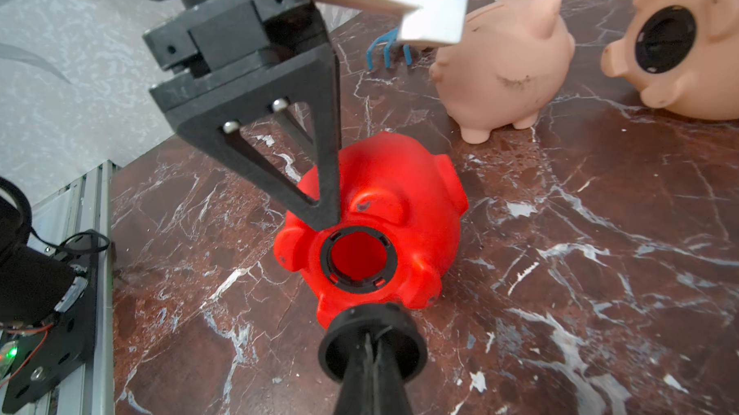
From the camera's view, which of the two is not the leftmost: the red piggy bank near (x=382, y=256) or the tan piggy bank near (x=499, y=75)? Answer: The tan piggy bank.
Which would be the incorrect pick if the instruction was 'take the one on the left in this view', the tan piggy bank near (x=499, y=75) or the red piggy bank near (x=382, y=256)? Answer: The tan piggy bank.
